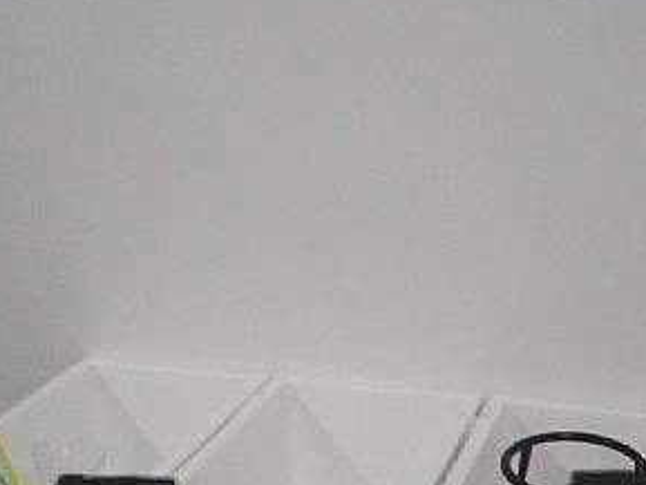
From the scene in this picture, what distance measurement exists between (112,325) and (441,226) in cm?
27.5

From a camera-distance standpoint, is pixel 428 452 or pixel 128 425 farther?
pixel 128 425

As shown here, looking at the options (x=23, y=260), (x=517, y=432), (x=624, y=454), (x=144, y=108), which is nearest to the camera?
(x=624, y=454)

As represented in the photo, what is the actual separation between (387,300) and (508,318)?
0.085 m

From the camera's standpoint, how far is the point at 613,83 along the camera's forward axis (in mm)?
673

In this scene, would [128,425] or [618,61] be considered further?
[128,425]

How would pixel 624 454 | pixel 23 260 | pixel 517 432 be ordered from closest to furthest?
1. pixel 624 454
2. pixel 517 432
3. pixel 23 260

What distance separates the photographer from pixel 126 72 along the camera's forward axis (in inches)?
31.02

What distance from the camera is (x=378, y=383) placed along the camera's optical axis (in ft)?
2.576

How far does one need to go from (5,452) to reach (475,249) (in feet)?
1.106

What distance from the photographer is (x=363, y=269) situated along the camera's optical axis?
76.5cm

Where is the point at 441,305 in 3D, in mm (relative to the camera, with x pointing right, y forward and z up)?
(81, 752, -43)

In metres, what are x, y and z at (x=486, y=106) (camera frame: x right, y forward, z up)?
(0.104, 0.704, 0.087)

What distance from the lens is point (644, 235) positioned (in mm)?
691

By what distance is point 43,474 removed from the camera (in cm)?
76.3

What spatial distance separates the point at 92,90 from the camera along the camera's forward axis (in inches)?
31.53

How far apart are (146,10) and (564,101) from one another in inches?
11.50

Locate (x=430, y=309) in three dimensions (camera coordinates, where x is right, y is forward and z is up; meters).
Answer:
(0.074, 0.756, -0.046)

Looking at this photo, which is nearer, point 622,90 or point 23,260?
point 622,90

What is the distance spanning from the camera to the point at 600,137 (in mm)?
685

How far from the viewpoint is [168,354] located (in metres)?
0.840

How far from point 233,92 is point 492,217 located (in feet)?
0.646

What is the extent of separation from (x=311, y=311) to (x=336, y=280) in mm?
31
